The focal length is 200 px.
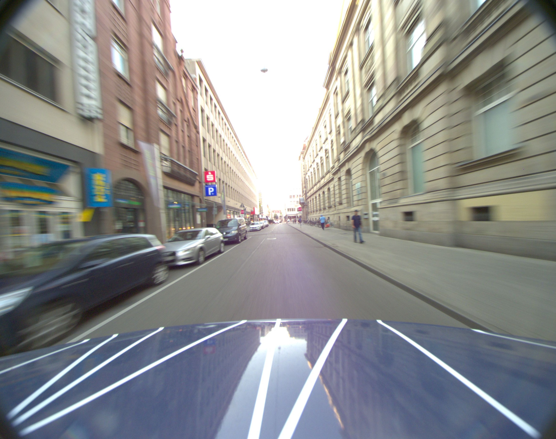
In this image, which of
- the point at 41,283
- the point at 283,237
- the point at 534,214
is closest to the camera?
the point at 41,283

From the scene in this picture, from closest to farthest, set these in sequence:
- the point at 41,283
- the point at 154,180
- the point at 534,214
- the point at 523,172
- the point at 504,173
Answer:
1. the point at 41,283
2. the point at 534,214
3. the point at 523,172
4. the point at 504,173
5. the point at 154,180

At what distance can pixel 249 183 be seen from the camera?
54.7 metres

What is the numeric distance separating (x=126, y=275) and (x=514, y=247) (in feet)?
32.2

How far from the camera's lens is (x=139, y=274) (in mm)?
4496

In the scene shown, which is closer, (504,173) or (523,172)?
(523,172)

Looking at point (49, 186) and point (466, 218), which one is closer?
point (466, 218)

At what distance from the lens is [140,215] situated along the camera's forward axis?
11783 mm

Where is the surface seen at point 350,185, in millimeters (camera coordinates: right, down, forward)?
(6823, -3435, 18655)

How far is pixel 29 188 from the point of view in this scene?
265 inches

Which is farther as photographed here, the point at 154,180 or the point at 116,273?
the point at 154,180

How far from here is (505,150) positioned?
6318 mm

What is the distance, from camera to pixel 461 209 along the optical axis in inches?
275

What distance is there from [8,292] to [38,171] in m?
6.92

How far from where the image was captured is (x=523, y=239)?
17.1ft

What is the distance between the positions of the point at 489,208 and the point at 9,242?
15.5 m

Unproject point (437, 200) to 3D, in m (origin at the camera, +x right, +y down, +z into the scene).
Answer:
(6.35, -0.86, 7.84)

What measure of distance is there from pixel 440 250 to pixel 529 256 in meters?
2.52

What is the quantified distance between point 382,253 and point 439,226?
2455 mm

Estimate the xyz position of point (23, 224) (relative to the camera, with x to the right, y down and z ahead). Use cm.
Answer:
(-988, 13, 756)

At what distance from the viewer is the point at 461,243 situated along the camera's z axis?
275 inches

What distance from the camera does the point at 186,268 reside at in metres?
6.89

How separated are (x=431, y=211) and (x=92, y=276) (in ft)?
34.9
